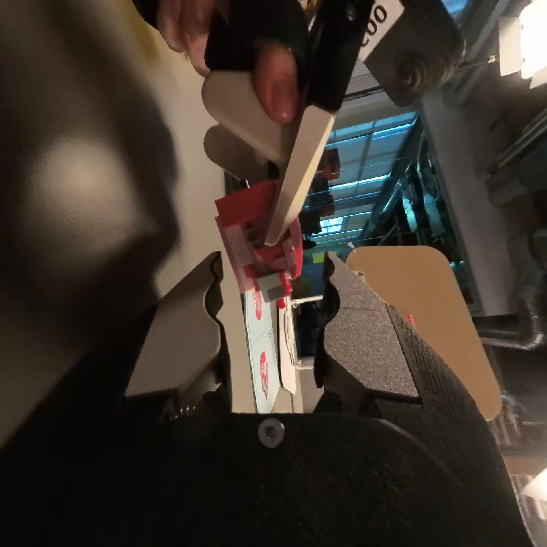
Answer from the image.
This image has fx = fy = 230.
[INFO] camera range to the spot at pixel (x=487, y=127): 275.4 cm
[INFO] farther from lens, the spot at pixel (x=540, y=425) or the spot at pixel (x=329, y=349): the spot at pixel (x=540, y=425)
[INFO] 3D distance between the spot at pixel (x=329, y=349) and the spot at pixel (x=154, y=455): 5.1 cm
